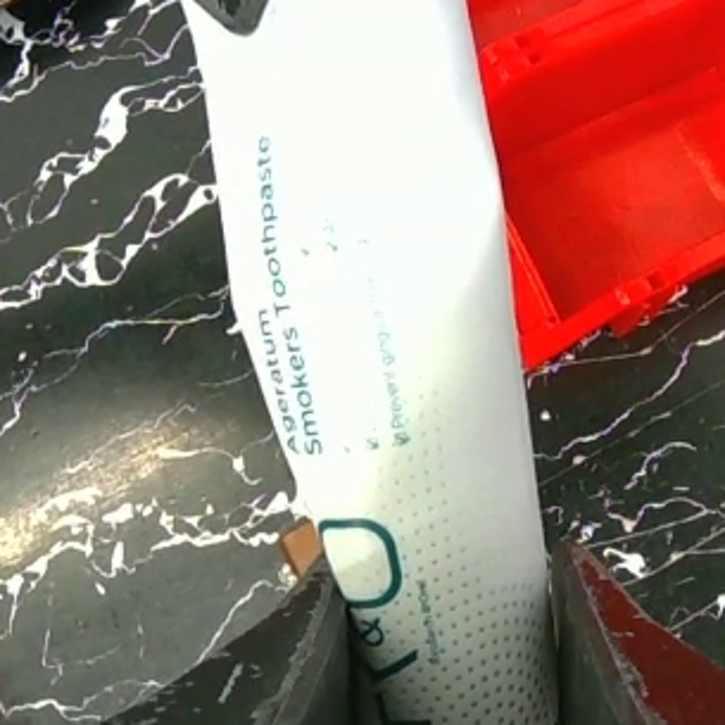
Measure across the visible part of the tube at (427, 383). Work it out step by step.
Physical size: about 3.1 cm
Edge pixels: (270, 409), (518, 369)
Size in pixels = sqrt((518 - 270)^2 + (409 - 369)^2) = 251 px
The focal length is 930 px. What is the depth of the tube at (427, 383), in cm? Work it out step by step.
Depth = focal length * physical size / size in pixels = 930 * 3.1 / 251 = 11.5 cm
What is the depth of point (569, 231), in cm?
47.2
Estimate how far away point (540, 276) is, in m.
0.467
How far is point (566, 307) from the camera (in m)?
0.466
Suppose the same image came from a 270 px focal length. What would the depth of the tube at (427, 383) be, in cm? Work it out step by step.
Depth = focal length * physical size / size in pixels = 270 * 3.1 / 251 = 3.3 cm
